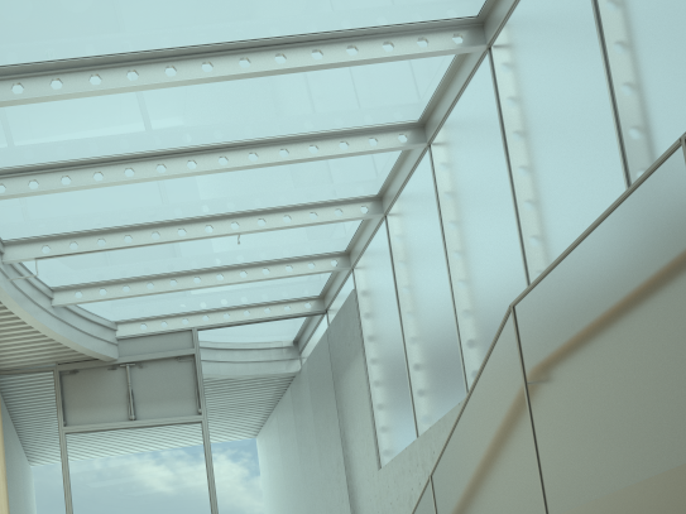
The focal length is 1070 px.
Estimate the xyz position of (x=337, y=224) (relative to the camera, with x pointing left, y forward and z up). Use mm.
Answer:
(74, 13331, 356)

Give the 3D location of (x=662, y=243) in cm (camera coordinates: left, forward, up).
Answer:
(-107, 386, 3)

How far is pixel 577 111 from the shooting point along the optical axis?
8.07m

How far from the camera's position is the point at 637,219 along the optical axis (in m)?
4.03

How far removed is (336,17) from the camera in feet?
29.8

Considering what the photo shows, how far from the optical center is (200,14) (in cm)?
858

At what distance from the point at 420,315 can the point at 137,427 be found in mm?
5008

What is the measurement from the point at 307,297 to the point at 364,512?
11.1 feet

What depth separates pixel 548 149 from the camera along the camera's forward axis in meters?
8.53

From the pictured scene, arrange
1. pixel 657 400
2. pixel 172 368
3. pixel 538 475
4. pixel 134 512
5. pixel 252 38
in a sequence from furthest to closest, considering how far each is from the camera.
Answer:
1. pixel 172 368
2. pixel 134 512
3. pixel 252 38
4. pixel 538 475
5. pixel 657 400

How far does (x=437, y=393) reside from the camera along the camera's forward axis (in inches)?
438

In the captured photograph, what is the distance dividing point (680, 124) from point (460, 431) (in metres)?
2.31

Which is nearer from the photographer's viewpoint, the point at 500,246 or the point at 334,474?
the point at 500,246

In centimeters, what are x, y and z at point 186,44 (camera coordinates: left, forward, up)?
(124, 892, 161)

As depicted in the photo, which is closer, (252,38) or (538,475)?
(538,475)

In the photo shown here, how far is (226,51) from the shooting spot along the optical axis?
9111 mm

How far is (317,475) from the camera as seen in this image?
48.8 feet

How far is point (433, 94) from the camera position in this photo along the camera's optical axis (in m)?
10.7

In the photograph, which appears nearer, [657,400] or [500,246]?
[657,400]

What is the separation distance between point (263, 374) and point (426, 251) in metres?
4.70

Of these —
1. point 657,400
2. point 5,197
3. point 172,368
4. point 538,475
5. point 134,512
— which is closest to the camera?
point 657,400

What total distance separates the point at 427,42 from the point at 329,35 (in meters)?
0.85

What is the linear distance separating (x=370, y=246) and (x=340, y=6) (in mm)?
4799
